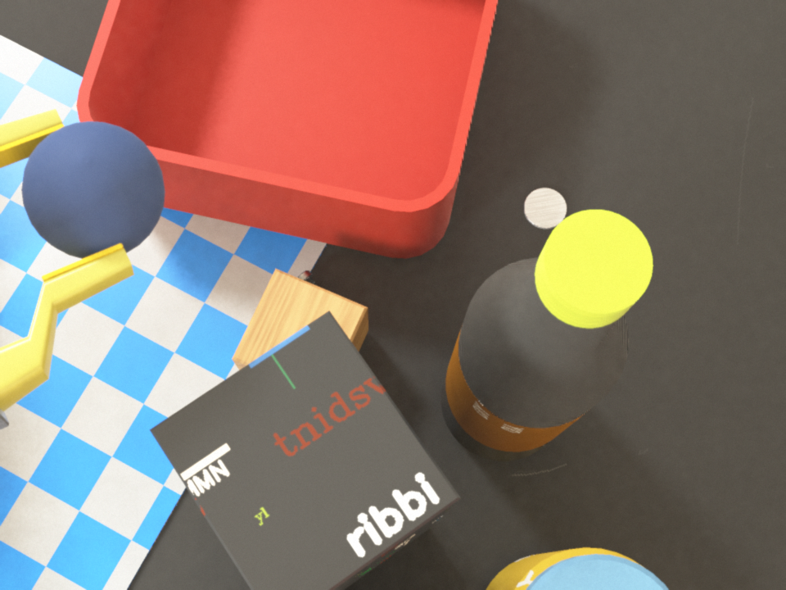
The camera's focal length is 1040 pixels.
**Q: distance between the box seen at (305, 465) and the ball seen at (92, 188)?
[A] 17.2 cm
[B] 29.4 cm
[C] 10.1 cm**
C

**Quick check: how far is the spot at (172, 120) from the bottle seen at (545, 338)?
[A] 13.8 cm
[B] 29.1 cm
[C] 61.1 cm**
B

**Is the gap between the camera and the box seen at (305, 465) smaller than 50 cm?
[A] No
[B] Yes**
B

